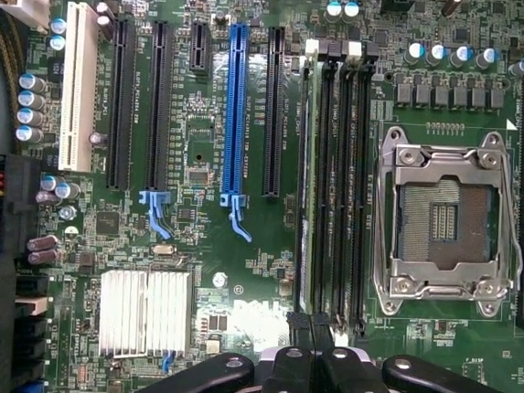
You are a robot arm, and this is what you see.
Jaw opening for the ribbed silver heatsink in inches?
2
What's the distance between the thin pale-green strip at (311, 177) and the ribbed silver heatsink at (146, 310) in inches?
4
